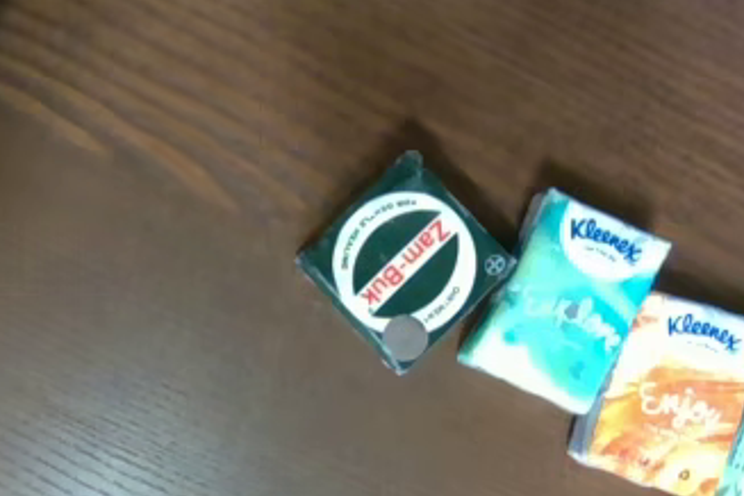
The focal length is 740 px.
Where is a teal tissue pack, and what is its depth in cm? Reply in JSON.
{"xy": [544, 342], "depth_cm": 28.0}
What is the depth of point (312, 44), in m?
0.305
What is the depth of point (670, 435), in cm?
28.4
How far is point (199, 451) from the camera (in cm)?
31.6
